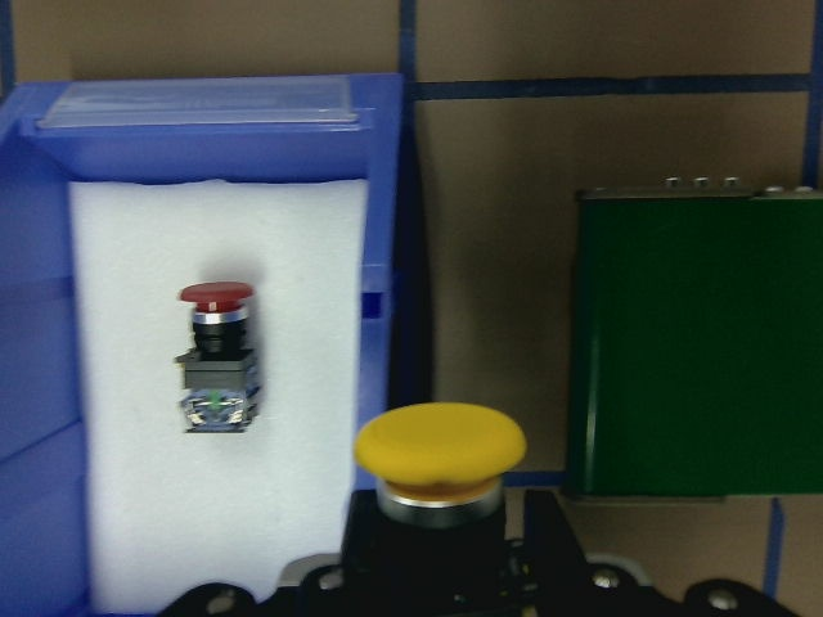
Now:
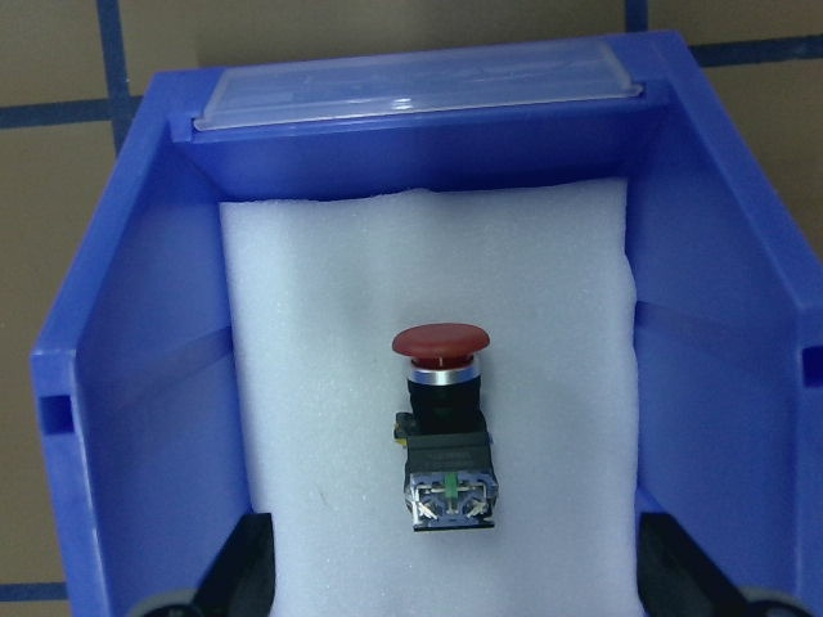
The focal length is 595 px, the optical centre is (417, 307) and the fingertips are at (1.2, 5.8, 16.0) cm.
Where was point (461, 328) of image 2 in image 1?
[231, 284]
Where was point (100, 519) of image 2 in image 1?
out of view
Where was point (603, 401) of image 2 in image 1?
[345, 337]
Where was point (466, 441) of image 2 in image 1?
[225, 367]
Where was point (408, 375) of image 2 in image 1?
[192, 317]
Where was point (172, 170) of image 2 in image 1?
[22, 156]
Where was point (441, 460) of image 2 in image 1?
[207, 380]
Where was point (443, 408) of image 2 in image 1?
[213, 341]
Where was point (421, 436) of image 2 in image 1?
[195, 362]
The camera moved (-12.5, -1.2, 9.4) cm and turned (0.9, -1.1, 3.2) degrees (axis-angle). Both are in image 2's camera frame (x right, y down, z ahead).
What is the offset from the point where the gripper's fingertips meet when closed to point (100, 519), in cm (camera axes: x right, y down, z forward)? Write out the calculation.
Match in image 1: out of view, so can't triangulate
Depth by eye ≈ 16.8 cm
Right of the camera = (x − centre x) × depth / focal length = (100 − 417) × 16.8 / 595 = -9.0 cm
Down from the camera = (y − centre y) × depth / focal length = (519 − 307) × 16.8 / 595 = 6.0 cm
From the fingertips = (right, down, depth) − fingertips = (-9.0, 6.0, 16.8) − (1.2, 5.8, 16.0) = (-10.2, 0.2, 0.8) cm
Between the fingers? no
